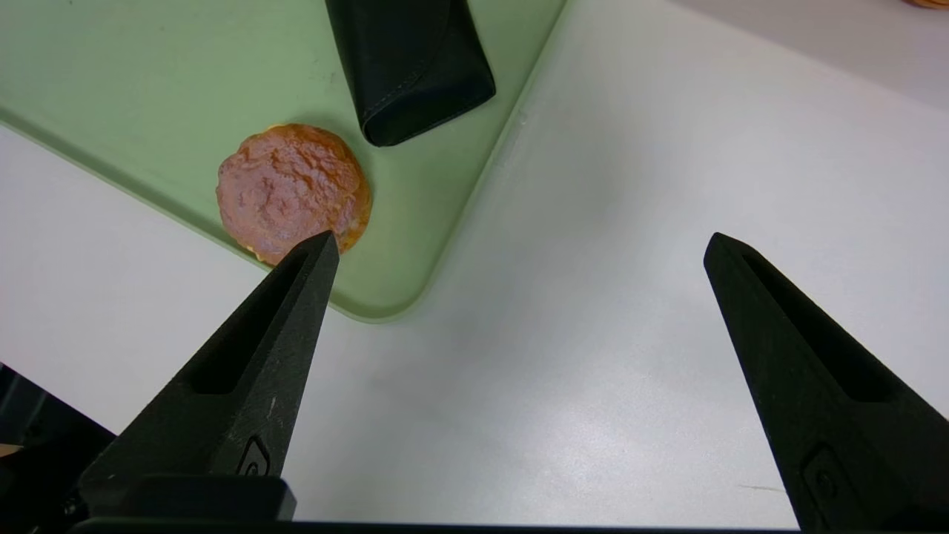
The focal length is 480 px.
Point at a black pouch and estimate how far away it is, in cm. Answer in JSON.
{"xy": [417, 69], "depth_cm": 23.3}
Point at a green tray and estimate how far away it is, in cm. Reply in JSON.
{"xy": [146, 80], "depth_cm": 29.2}
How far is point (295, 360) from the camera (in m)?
0.090
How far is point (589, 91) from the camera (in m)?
0.258
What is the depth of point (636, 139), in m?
0.254
